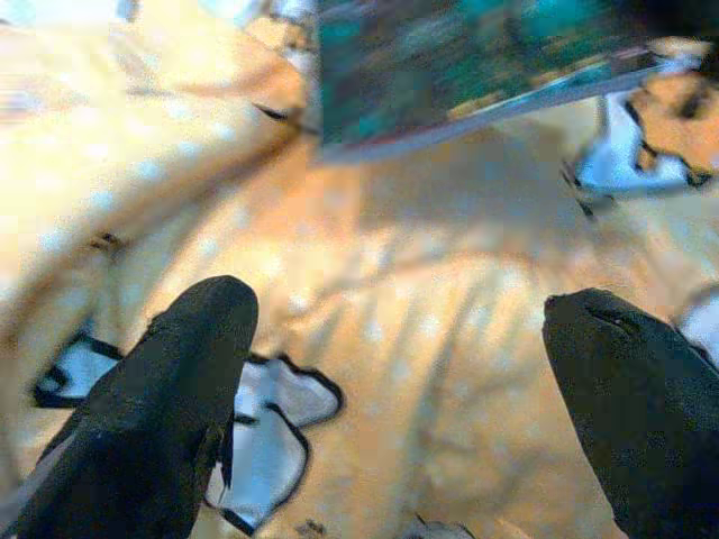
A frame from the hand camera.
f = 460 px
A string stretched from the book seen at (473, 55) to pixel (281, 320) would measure 153 millimetres.
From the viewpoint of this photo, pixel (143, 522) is 61 millimetres away.
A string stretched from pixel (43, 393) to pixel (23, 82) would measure 184 millimetres.
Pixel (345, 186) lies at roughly 272 millimetres from the camera.
